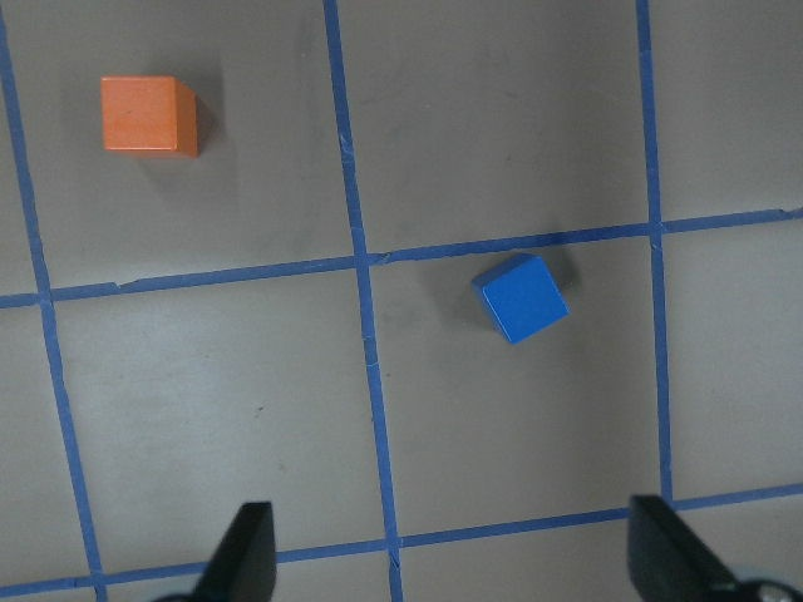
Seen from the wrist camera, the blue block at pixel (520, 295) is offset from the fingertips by 7.0 cm right.
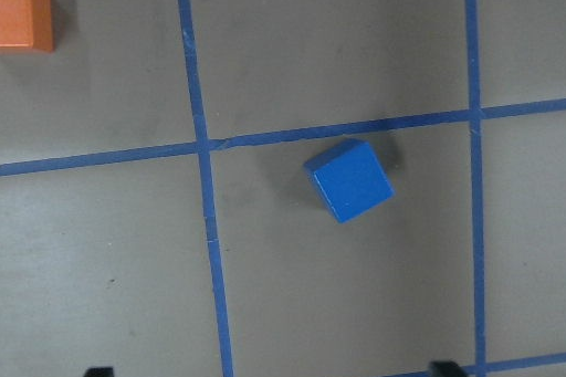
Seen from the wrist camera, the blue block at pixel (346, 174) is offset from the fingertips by 7.8 cm right.
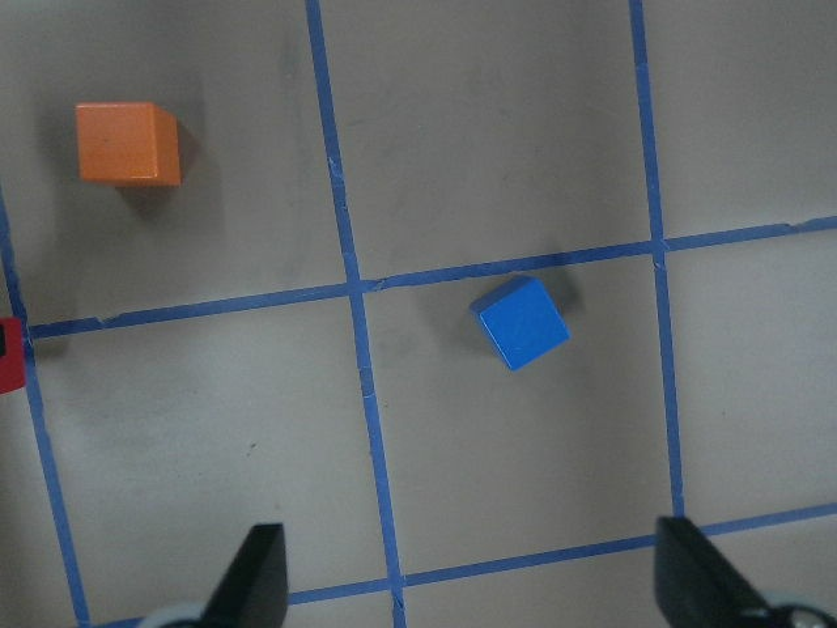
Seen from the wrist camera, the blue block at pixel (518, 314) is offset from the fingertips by 5.4 cm right.
